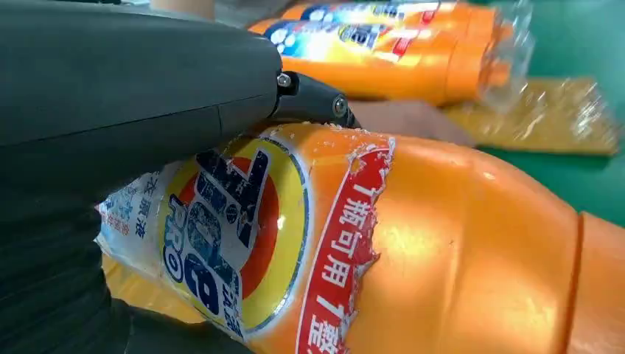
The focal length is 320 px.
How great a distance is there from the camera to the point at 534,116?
30.5cm

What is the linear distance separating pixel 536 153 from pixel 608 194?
6.0 cm

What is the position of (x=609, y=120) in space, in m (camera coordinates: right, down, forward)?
(0.274, -0.055, 0.294)

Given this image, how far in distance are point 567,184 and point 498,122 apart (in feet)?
0.28

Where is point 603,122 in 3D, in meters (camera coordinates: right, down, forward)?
(0.267, -0.053, 0.292)

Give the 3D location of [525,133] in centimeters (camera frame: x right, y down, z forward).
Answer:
(19.2, -4.2, 29.0)

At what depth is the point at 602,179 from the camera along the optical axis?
0.24 meters

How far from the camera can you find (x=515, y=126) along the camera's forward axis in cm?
29.6

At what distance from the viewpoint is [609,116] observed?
0.30 m

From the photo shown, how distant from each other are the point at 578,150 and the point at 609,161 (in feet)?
0.07

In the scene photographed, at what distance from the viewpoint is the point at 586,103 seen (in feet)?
1.04

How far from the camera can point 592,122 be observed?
11.51 inches

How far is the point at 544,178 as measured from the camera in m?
0.25

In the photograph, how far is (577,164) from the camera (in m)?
0.26

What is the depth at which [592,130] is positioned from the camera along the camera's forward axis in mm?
284
